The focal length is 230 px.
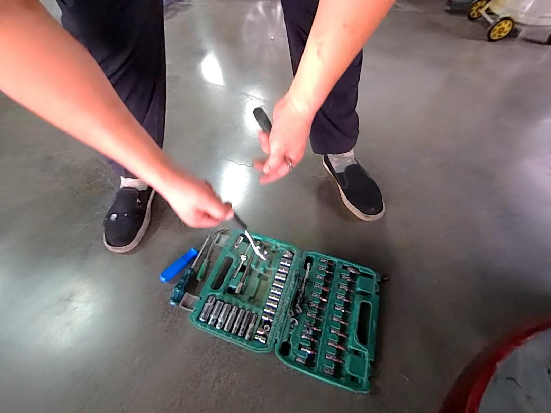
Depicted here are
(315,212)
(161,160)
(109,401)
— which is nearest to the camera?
(161,160)

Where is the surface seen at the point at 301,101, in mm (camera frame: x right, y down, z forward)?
(39, -155, 344)

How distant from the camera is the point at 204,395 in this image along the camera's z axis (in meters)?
0.459

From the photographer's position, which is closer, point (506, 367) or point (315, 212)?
point (506, 367)

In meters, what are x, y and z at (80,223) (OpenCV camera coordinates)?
(-0.568, 0.050, 0.677)

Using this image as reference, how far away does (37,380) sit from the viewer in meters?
0.476

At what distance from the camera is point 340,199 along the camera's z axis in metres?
0.720

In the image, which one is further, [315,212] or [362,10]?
[315,212]

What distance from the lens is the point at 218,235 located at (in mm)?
639

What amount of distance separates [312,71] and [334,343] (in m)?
0.507

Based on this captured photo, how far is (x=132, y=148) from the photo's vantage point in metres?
0.326

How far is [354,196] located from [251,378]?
51.5cm

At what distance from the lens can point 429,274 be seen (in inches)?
23.65

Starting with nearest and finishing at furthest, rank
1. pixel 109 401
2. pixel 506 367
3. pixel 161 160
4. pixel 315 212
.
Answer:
pixel 506 367 < pixel 161 160 < pixel 109 401 < pixel 315 212

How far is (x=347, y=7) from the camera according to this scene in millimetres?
264

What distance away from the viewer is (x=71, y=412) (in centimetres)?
44.5

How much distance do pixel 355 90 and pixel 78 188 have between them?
0.891 metres

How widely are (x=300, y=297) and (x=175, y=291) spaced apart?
0.961ft

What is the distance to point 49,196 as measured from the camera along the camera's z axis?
72.7 centimetres

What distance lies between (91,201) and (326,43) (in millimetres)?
788

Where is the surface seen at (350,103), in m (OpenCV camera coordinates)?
(0.197, -0.270, 0.610)

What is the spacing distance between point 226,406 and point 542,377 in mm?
469
